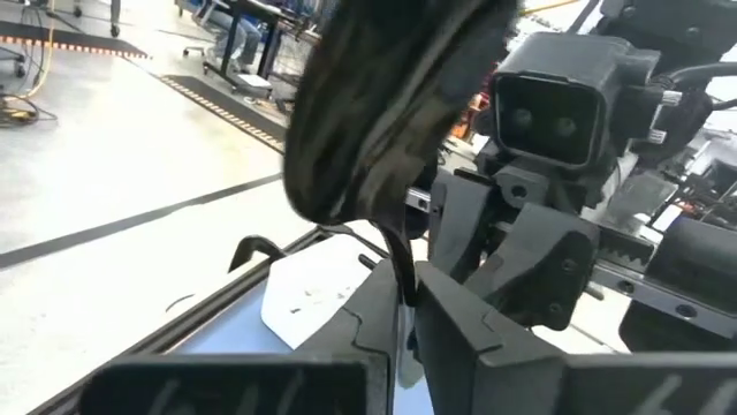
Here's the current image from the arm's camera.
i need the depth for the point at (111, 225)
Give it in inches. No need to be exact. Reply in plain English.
In camera coordinates, the point at (111, 225) has a depth of 66 in.

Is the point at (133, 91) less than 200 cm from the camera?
no

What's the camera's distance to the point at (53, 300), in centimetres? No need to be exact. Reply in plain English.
The range from the camera to the point at (53, 300) is 127 cm.

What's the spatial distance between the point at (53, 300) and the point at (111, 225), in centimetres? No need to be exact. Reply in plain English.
The distance from the point at (53, 300) to the point at (111, 225) is 48 cm.

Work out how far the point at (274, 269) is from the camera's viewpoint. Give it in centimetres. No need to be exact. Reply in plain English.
The point at (274, 269) is at a depth of 48 cm.

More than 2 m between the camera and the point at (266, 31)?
yes

